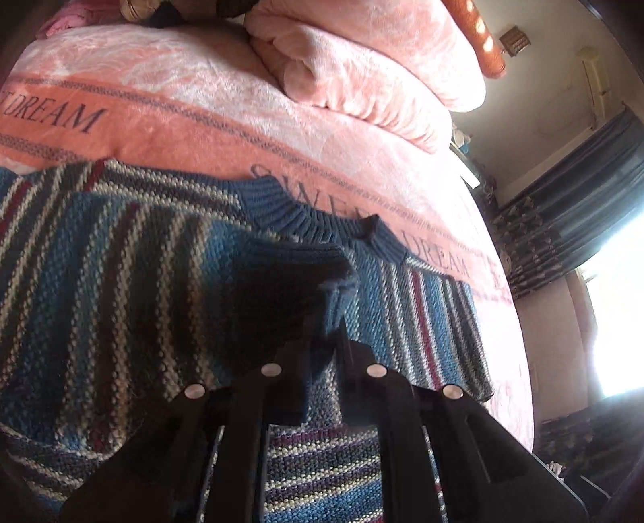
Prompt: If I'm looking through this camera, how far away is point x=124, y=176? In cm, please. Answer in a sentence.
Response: The depth of point x=124, y=176 is 12 cm.

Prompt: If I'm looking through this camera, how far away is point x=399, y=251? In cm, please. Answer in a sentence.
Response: The depth of point x=399, y=251 is 27 cm.

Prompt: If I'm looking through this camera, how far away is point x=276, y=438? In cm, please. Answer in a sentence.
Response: The depth of point x=276, y=438 is 12 cm.

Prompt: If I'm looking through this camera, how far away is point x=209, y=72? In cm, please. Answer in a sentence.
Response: The depth of point x=209, y=72 is 25 cm.

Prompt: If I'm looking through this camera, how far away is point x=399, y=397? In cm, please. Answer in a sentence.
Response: The depth of point x=399, y=397 is 6 cm.

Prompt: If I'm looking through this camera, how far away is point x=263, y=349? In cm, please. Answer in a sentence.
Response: The depth of point x=263, y=349 is 12 cm.

